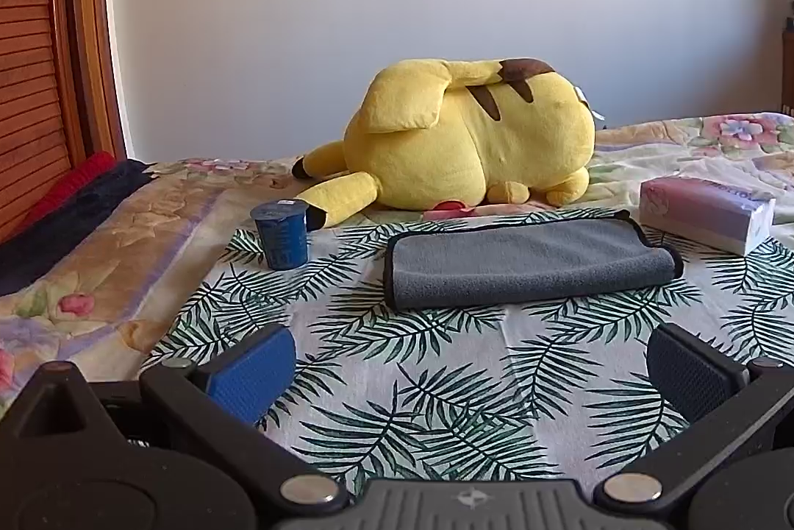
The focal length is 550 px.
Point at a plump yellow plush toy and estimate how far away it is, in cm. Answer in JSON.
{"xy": [470, 148], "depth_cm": 81.5}
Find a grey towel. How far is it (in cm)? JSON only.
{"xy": [528, 263], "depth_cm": 57.6}
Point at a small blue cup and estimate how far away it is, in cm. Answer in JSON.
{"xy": [280, 235], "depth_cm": 58.7}
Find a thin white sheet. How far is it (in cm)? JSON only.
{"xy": [470, 397], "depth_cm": 38.6}
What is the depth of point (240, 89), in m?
1.780
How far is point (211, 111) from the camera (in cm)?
179.7
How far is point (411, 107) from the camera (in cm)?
77.0
